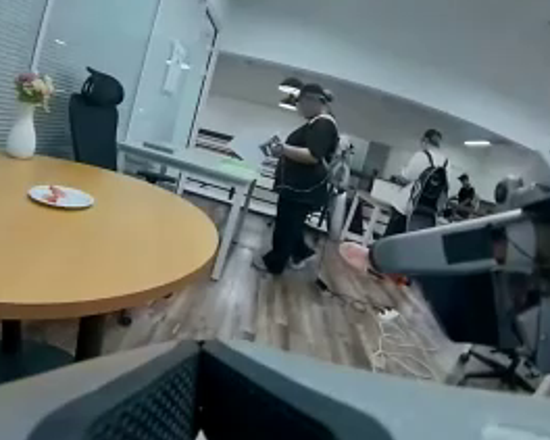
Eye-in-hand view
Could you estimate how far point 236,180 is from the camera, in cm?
199.8 cm.
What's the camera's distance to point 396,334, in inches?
88.7 in.
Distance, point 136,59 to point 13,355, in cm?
190.9 cm.
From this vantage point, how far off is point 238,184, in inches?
79.3 in.
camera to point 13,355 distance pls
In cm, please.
87.0 cm.
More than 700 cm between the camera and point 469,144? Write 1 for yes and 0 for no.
0
